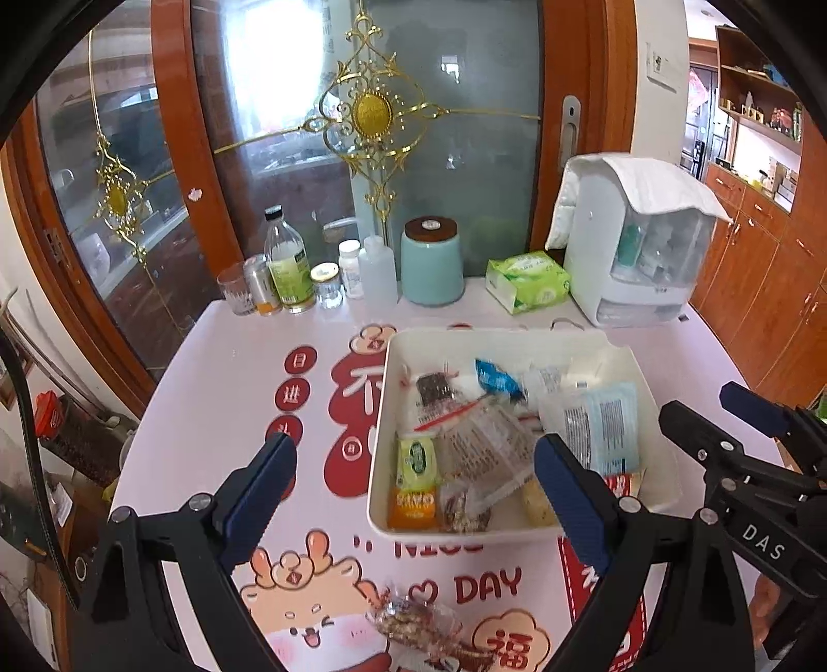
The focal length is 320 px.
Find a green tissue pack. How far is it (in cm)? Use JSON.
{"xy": [527, 282], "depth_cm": 48.6}
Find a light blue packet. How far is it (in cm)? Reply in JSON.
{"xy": [602, 429], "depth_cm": 28.4}
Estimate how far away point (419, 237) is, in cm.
46.8
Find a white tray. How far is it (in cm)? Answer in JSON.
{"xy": [522, 339], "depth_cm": 37.5}
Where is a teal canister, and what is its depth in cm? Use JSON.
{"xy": [433, 261], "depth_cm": 48.1}
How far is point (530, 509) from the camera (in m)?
0.271
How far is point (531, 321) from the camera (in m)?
0.506
